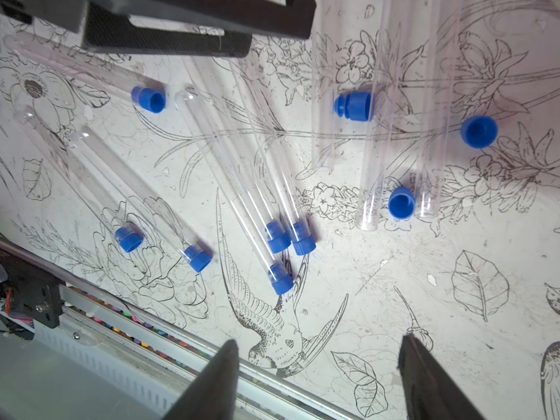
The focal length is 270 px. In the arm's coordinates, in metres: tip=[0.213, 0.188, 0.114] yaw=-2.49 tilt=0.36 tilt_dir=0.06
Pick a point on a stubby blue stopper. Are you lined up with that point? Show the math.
Stubby blue stopper: pixel (145, 96)
Going straight down, the gripper lands at: (367, 236)
Offset right in the image: about -0.163 m
Offset up in the image: about 0.089 m
Image right, in the arm's axes = (cos(yaw), sin(yaw)) = (cos(-2.49), sin(-2.49)) = (-0.795, -0.606)
Image up, in the arm's axes = (-sin(yaw), cos(yaw)) = (0.606, -0.795)
Move = offset right * image right + offset up * image up = -0.163 * (-0.795, -0.606) + 0.089 * (0.606, -0.795) = (0.184, 0.028) m
Target = tip + move = (0.213, 0.188) + (0.184, 0.028) = (0.397, 0.216) m
Distance to move = sqrt(0.184^2 + 0.028^2) = 0.186 m
Lined up (within 0.02 m)? 0.186 >= 0.02, so no
